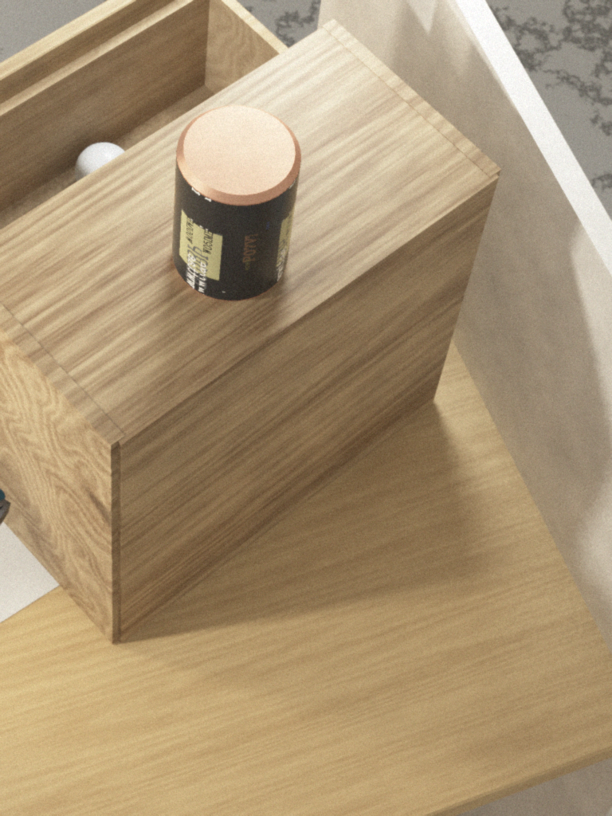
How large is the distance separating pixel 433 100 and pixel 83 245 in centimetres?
36.7

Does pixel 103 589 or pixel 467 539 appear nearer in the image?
pixel 103 589

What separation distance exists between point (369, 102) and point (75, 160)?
0.251 meters

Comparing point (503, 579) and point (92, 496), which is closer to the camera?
point (92, 496)

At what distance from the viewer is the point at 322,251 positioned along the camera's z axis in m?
1.179

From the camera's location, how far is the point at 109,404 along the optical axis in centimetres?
110.8

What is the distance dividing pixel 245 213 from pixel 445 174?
203 millimetres

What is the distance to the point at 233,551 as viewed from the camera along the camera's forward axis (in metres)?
1.391

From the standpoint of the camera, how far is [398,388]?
1391 millimetres

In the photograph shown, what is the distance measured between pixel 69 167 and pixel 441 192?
314mm

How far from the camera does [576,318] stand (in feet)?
4.177

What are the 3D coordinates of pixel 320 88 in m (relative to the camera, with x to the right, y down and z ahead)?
(0.010, -0.219, 1.248)

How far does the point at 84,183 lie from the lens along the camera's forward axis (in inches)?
46.83

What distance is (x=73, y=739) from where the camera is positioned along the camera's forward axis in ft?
4.322

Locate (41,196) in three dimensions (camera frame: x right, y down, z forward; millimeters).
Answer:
(-197, -157, 1358)

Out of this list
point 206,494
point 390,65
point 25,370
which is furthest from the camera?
point 390,65

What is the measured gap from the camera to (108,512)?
1174 mm
